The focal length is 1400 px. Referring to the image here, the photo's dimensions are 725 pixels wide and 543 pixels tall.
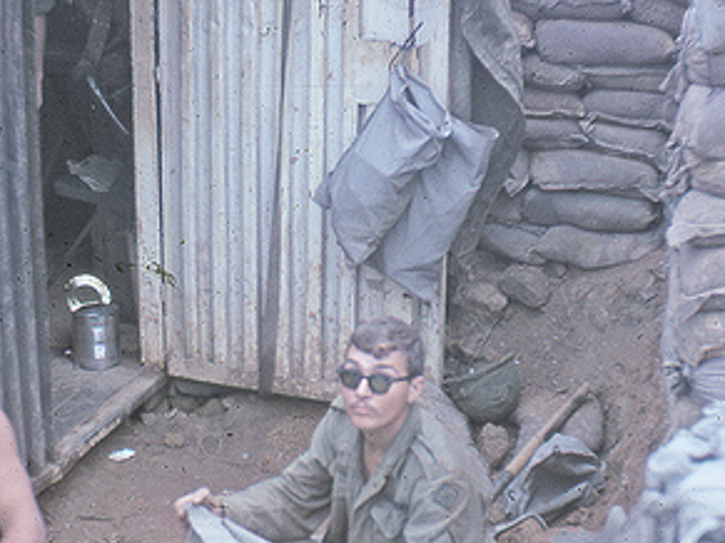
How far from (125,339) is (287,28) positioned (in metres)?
2.02

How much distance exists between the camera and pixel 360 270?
6.48 metres

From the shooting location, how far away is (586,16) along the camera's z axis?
6.74m

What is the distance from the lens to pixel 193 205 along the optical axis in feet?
21.9

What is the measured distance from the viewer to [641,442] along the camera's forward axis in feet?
18.1

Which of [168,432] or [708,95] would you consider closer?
[708,95]

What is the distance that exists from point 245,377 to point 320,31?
1.74m

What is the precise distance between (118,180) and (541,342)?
2.40 metres

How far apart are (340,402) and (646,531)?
1272mm

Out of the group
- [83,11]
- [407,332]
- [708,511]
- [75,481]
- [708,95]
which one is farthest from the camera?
[83,11]

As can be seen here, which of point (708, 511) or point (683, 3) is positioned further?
point (683, 3)

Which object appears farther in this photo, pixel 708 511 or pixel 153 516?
pixel 153 516

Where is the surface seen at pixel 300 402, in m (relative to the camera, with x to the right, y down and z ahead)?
(-0.31, 0.65, 6.94)

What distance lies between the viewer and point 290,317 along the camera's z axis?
6.71 metres

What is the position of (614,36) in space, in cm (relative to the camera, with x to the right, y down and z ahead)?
(118, -110, 667)

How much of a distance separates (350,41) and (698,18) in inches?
63.6

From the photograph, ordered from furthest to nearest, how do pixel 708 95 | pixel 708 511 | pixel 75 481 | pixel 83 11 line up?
1. pixel 83 11
2. pixel 75 481
3. pixel 708 95
4. pixel 708 511

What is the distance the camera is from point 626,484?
527 centimetres

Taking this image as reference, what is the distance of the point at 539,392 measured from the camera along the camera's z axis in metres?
6.58

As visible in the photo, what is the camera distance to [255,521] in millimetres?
4309

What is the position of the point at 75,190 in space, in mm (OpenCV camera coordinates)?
(-1544, -437, 7472)

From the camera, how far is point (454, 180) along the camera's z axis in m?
6.11

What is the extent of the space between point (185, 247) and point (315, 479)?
259 centimetres
